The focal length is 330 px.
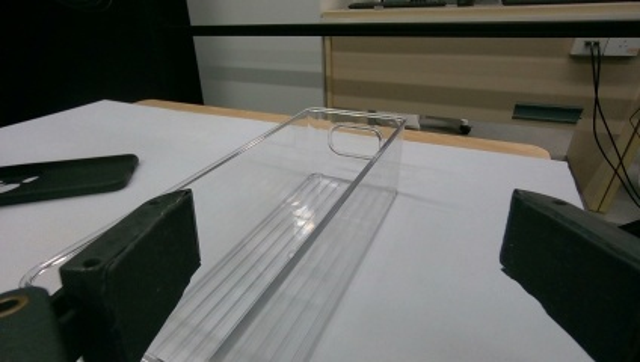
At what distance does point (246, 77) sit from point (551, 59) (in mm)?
1341

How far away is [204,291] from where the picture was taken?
0.214m

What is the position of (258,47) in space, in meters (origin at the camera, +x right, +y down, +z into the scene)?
(-0.297, -0.657, 1.614)

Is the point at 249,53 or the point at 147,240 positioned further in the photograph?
the point at 249,53

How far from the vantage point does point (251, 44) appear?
5.341 ft

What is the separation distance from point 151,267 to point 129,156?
1.242 ft

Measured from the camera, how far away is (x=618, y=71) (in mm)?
1088

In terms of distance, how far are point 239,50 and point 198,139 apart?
4.517ft

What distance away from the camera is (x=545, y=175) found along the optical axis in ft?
1.083

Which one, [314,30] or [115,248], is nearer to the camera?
[115,248]

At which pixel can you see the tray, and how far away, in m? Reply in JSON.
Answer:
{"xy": [355, 181], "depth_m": 0.188}

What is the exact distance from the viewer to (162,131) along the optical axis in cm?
49.6

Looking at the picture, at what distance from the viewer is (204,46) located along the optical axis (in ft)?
5.767

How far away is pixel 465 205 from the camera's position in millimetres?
288

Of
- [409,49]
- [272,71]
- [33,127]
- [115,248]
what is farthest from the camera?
[272,71]

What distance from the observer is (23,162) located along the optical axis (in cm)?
41.6

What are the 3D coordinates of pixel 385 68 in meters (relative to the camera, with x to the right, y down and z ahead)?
(0.290, -0.489, 1.428)

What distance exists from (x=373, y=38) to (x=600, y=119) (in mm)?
896
